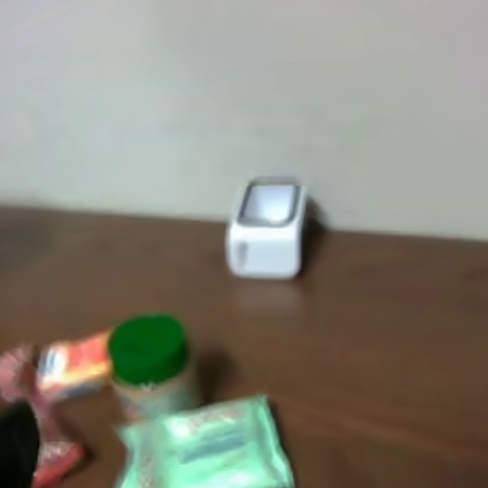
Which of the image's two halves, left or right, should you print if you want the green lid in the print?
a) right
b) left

b

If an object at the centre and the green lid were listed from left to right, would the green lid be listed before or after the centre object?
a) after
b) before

b

